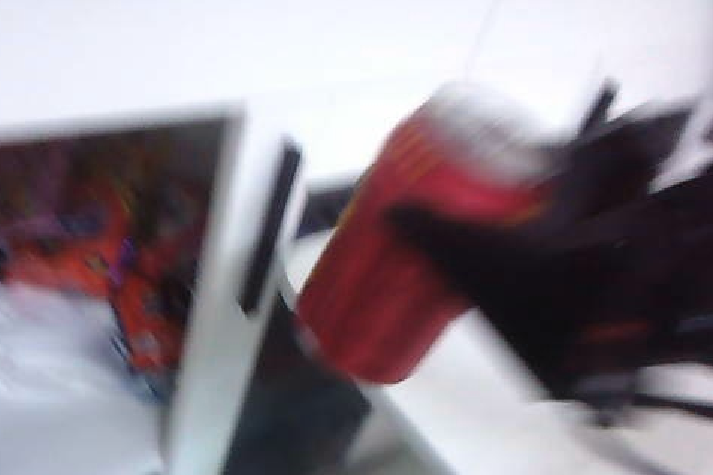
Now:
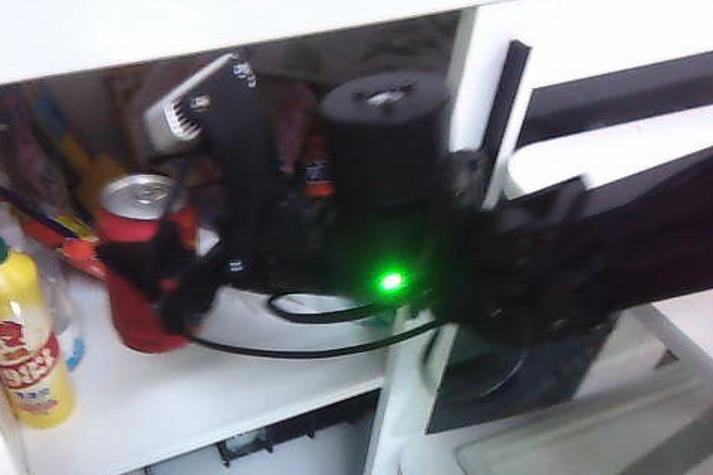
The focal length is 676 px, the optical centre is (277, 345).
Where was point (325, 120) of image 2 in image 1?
moved
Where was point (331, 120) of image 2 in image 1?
moved
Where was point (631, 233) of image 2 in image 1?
moved
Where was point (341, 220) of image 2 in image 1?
moved
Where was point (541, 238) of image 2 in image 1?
moved
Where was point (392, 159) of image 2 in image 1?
moved
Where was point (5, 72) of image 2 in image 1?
out of view
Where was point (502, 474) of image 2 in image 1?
out of view
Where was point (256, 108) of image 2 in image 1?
moved
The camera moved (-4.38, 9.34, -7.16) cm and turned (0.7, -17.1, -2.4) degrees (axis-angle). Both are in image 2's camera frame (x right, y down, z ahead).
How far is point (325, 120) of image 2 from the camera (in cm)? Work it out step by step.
Same point in image 1: it moved, so can't triangulate
Depth by eye ~ 30.5 cm
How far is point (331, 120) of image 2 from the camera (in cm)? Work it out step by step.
Same point in image 1: it moved, so can't triangulate
Depth by eye ~ 30.2 cm
